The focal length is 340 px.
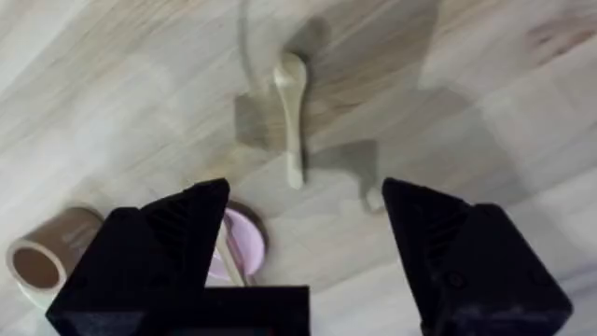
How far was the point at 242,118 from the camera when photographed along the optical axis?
11.10 inches

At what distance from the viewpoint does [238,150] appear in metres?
0.293

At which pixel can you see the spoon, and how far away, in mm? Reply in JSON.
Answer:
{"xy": [291, 111], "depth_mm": 270}

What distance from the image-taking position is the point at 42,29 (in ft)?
0.915

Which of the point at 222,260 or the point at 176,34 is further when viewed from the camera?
the point at 222,260

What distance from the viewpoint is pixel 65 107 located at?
0.301 m

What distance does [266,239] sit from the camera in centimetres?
32.1

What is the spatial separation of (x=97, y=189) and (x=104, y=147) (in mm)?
46

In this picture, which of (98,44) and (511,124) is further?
(98,44)

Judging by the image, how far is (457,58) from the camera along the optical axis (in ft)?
0.801

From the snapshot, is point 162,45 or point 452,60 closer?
point 452,60

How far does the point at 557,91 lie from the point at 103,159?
37.6 centimetres

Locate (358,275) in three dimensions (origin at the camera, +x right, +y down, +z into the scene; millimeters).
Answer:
(53, 106, 321)

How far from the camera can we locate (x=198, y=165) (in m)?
0.303

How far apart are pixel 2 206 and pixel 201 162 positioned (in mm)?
230

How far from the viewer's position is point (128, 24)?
26.8cm

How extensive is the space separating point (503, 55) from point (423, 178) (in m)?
0.106

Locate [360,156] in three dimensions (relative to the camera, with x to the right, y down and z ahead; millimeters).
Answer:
(47, -6, 280)
